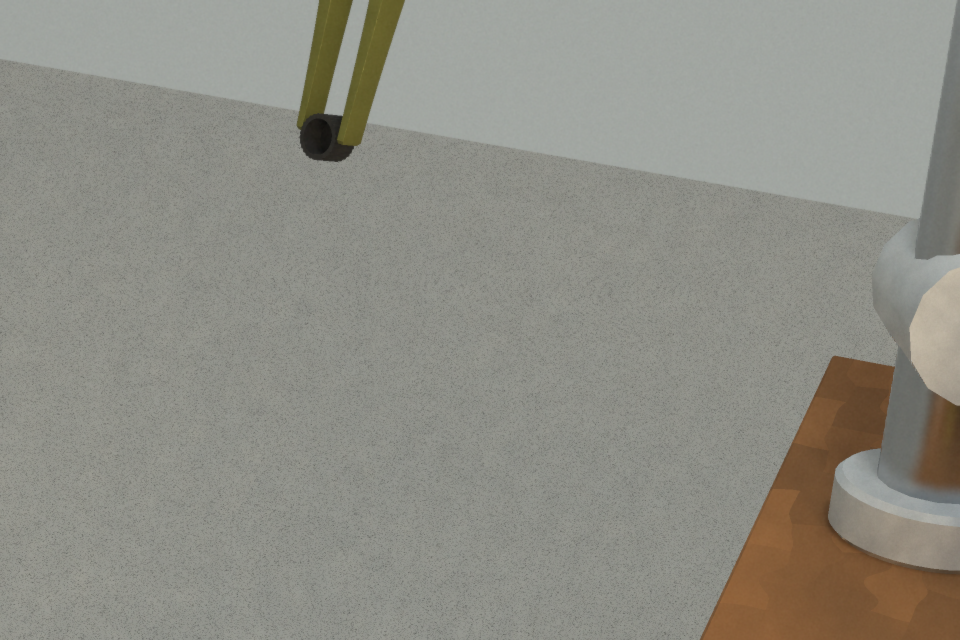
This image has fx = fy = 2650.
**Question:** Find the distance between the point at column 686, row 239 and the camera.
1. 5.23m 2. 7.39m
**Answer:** 1

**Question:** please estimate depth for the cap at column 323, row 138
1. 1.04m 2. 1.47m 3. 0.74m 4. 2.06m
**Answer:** 2

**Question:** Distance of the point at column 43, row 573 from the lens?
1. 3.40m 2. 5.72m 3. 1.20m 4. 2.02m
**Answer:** 1

